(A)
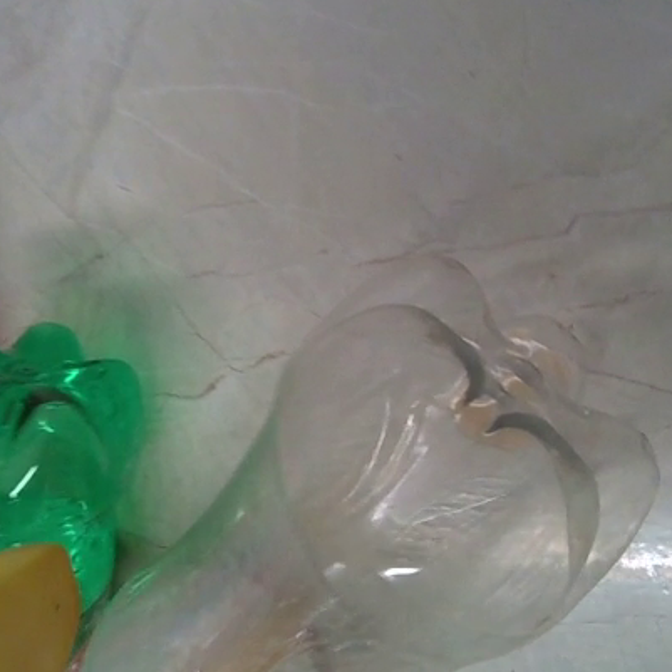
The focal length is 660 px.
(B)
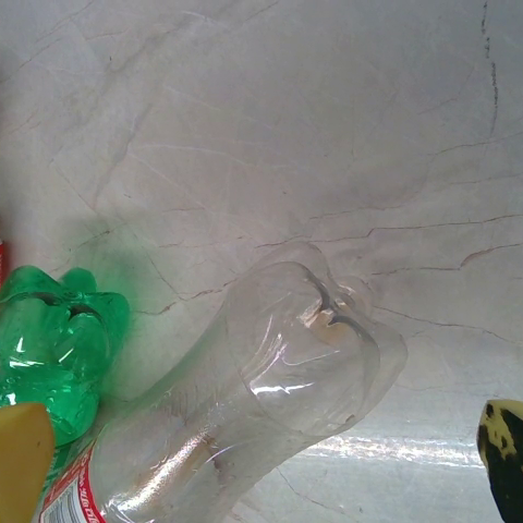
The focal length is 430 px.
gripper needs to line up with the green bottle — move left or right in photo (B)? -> Left.
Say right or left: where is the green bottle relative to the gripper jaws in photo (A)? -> Left.
